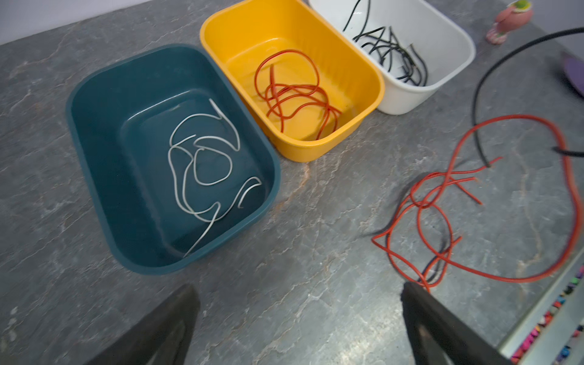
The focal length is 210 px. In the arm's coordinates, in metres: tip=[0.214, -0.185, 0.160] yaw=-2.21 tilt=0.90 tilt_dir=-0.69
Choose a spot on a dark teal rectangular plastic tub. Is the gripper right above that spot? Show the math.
Dark teal rectangular plastic tub: at (128, 105)
Where the gripper would land: (285, 289)
Offset right in the picture: about -0.216 m
Offset up in the picture: about 0.210 m
Picture right, in the arm's axes = (cos(yaw), sin(yaw)) = (cos(-2.21), sin(-2.21)) = (-0.597, -0.803)
Picture up, in the arm's axes = (-sin(yaw), cos(yaw)) = (0.803, -0.597)
Move = offset right * picture right + offset up * picture up = -0.216 * (-0.597, -0.803) + 0.210 * (0.803, -0.597) = (0.298, 0.048) m
Target = tip + move = (0.214, -0.185) + (0.298, 0.048) = (0.512, -0.137) m
Distance to move = sqrt(0.298^2 + 0.048^2) = 0.302 m
Lined up (within 0.02 m)? 0.302 >= 0.02, so no
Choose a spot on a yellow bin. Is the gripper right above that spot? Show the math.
Yellow bin: at (258, 28)
Where the gripper would land: (285, 289)
Offset right in the picture: about -0.050 m
Offset up in the picture: about 0.359 m
Picture right, in the arm's axes = (cos(yaw), sin(yaw)) = (cos(-2.21), sin(-2.21)) = (-0.597, -0.803)
Picture up, in the arm's axes = (-sin(yaw), cos(yaw)) = (0.803, -0.597)
Move = offset right * picture right + offset up * picture up = -0.050 * (-0.597, -0.803) + 0.359 * (0.803, -0.597) = (0.318, -0.174) m
Target = tip + move = (0.214, -0.185) + (0.318, -0.174) = (0.532, -0.359) m
Distance to move = sqrt(0.318^2 + (-0.174)^2) = 0.362 m
Lined up (within 0.02 m)? 0.362 >= 0.02, so no
